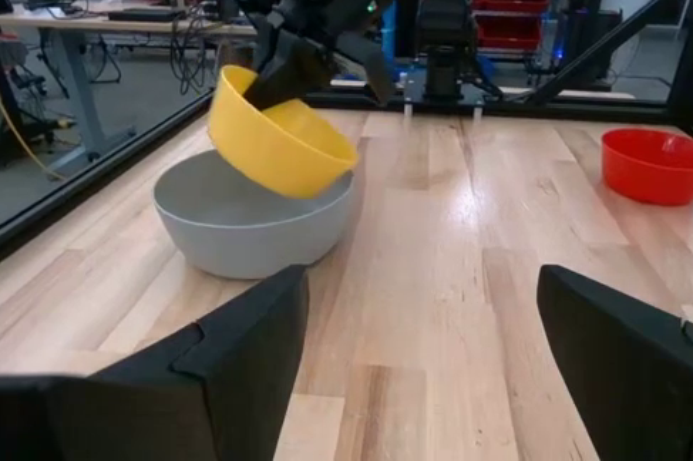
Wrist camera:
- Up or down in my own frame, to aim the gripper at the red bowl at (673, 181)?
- In the gripper's frame, pointing straight at the red bowl at (673, 181) requires the gripper to move down.
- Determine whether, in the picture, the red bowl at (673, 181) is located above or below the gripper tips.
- The red bowl at (673, 181) appears above the gripper tips in the picture.
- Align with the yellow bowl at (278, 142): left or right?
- With respect to the fingers, the yellow bowl at (278, 142) is located on the left.
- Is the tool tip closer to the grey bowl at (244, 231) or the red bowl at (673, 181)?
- Of the red bowl at (673, 181) and the grey bowl at (244, 231), the fingertips are closer to the grey bowl.
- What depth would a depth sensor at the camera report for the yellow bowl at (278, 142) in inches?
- Seen from the camera, the yellow bowl at (278, 142) lies at a depth of 12 inches.
